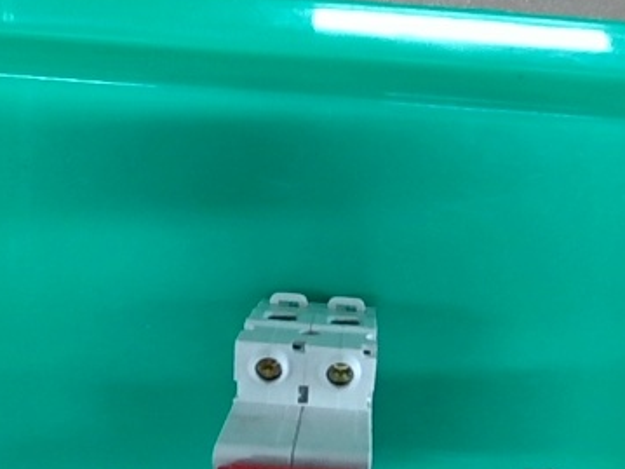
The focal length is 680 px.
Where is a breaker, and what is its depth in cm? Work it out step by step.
Location: (295, 462)
Edge pixels: (213, 451), (371, 461)
Size in pixels = sqrt((371 - 213)^2 + (461 - 451)^2) = 158 px
True size ≈ 3.6 cm
Distance = focal length * true size / size in pixels = 680 * 3.6 / 158 = 15.5 cm
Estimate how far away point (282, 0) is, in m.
0.159
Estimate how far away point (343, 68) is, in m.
0.174
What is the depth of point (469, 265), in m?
0.207
